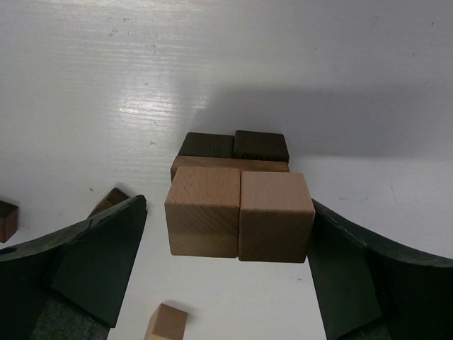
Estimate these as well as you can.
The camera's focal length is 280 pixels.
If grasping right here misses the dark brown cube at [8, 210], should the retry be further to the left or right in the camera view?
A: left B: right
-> A
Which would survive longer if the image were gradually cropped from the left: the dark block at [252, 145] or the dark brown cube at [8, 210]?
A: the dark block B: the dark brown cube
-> A
